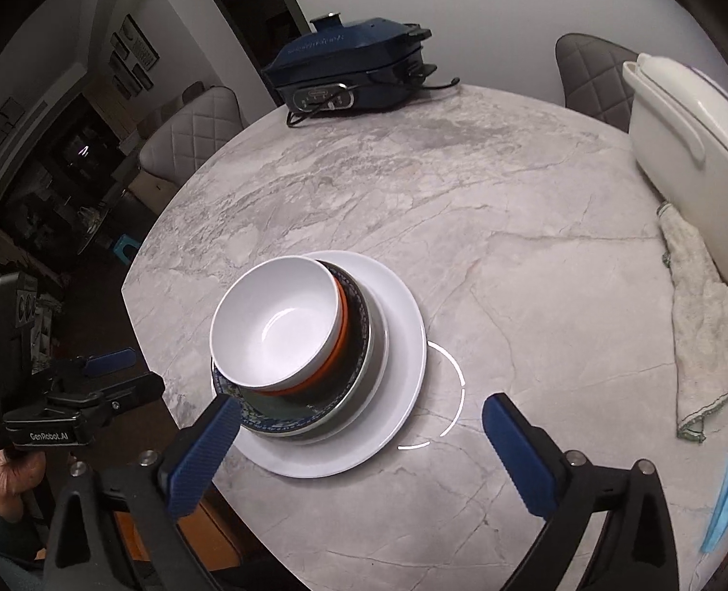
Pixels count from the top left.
How far away from the viewer does the spot at (420, 183) sit?
36 cm
How far away from the viewer does the spot at (185, 100) sit?
163 cm
How far away from the viewer does the spot at (255, 91) sit?
183 cm
How far away from the viewer does the spot at (165, 475) sit?
6 cm
How far away from the viewer does the spot at (553, 395) sit?
20 cm
How far away from the viewer does the spot at (469, 69) sit?
74 cm
